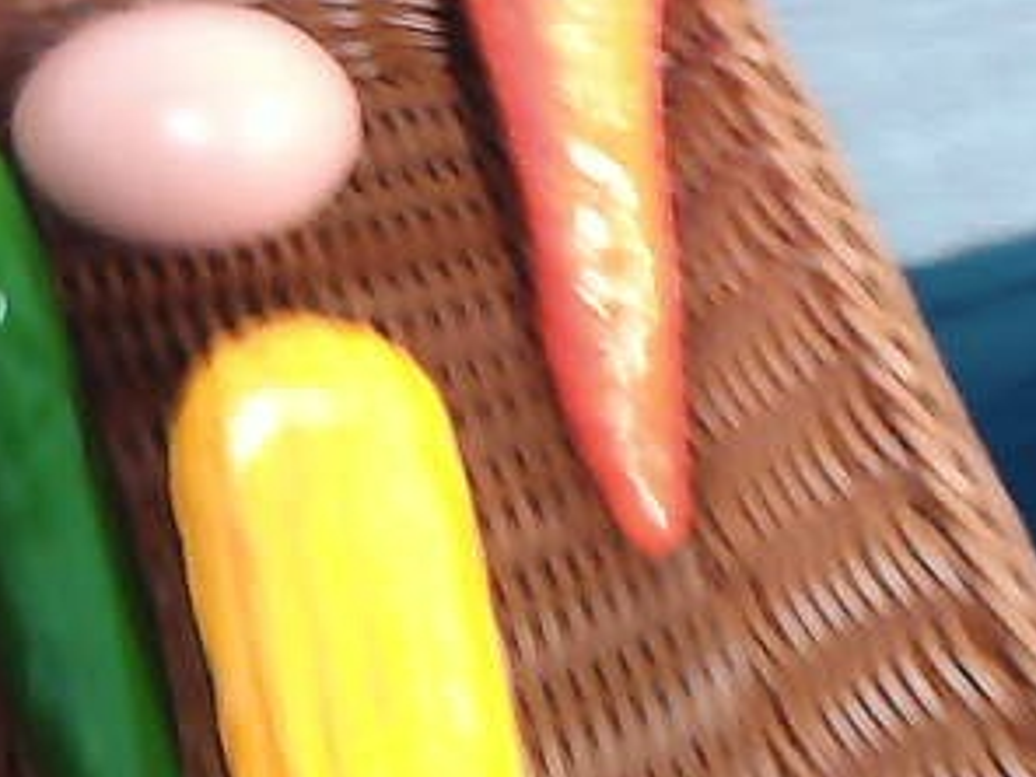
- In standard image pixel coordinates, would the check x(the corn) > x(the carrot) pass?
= no
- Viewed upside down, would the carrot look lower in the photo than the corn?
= yes
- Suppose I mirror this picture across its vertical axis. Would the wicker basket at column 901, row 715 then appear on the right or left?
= left
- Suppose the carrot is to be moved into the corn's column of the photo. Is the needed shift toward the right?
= no
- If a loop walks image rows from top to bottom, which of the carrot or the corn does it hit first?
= the carrot
